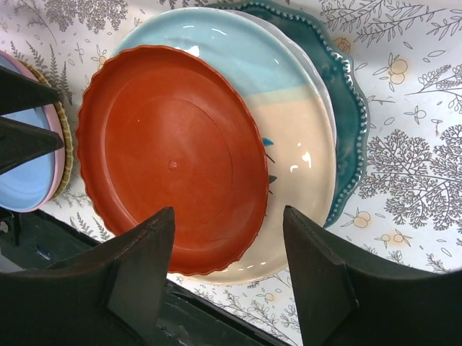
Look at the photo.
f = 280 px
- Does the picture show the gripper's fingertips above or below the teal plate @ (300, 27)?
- Below.
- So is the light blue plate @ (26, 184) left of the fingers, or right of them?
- Left.
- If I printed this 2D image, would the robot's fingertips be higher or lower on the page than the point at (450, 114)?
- Lower.
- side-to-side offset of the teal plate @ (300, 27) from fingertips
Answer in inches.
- Right: 1.9in.
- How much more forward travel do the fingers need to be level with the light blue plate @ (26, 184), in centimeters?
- Around 14.0cm.
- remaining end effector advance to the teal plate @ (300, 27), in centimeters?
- Around 12.1cm.
